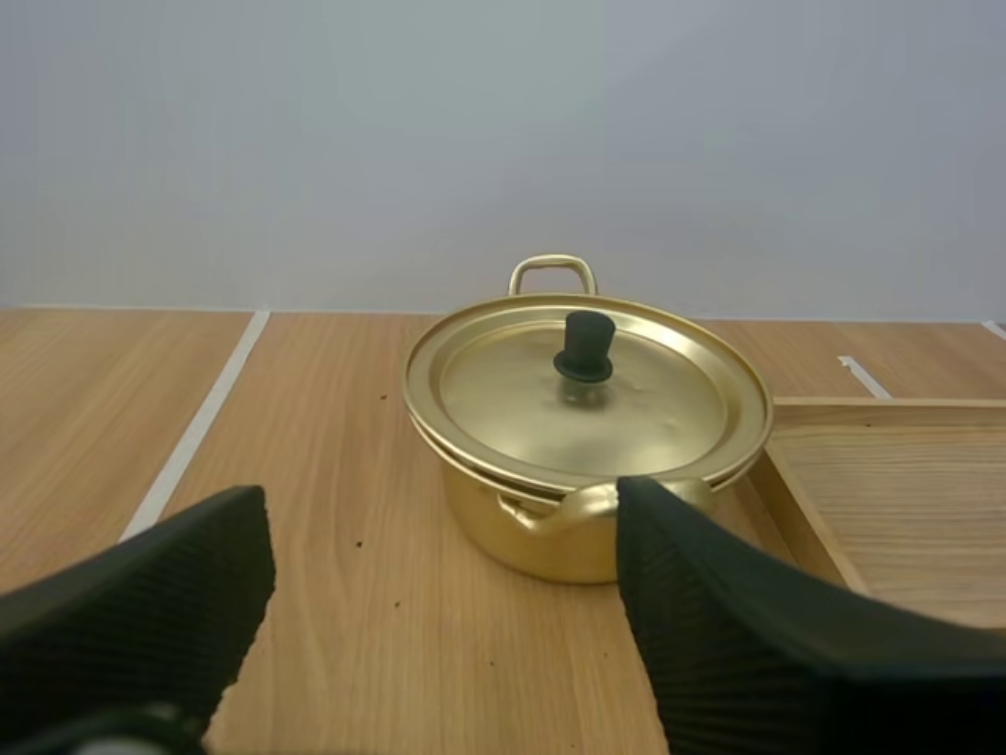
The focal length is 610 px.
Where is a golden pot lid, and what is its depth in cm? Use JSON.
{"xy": [543, 400], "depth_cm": 26.7}
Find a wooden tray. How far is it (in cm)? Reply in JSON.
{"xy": [882, 494], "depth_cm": 32.5}
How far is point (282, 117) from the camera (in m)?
0.40
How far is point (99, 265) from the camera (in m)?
0.45
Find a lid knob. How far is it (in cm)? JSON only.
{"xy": [585, 362], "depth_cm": 27.8}
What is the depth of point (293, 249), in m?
0.45
